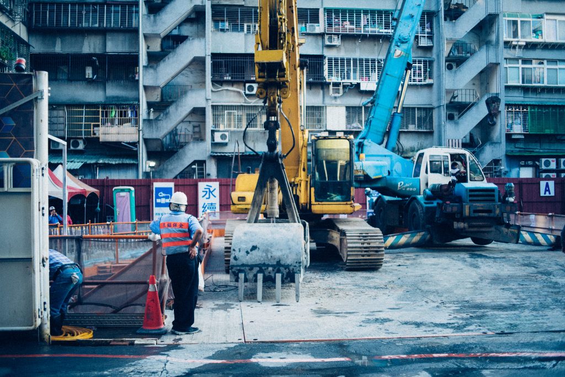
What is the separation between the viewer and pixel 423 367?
18.4ft

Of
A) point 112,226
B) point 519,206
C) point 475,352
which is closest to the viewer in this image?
point 475,352

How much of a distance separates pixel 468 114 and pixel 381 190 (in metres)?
17.3

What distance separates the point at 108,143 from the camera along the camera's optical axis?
1257 inches

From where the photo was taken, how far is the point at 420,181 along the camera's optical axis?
57.3ft

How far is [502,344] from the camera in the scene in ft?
21.3

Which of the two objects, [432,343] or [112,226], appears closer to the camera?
[432,343]

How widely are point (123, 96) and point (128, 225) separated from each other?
16.6m

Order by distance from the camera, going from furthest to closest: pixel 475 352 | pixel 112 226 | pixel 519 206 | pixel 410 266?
1. pixel 519 206
2. pixel 112 226
3. pixel 410 266
4. pixel 475 352

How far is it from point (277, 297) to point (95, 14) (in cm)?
2887

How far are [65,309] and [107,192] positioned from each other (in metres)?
21.1

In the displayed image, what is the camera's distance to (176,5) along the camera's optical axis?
31016mm

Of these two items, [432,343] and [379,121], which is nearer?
[432,343]

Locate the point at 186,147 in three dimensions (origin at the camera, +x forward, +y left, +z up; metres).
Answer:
(31.12, 5.57, 2.39)

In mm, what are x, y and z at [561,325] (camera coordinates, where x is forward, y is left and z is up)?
(7398, -3843, -1882)

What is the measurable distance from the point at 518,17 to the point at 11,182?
118 feet

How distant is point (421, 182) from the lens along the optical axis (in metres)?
17.4

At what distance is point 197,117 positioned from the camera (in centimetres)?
3291

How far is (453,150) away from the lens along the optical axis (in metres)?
17.2

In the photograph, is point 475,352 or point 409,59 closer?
point 475,352

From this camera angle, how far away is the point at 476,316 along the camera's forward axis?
26.5ft

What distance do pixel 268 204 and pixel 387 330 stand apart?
413cm

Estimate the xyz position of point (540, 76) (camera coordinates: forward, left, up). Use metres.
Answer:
(35.38, -16.96, 7.36)
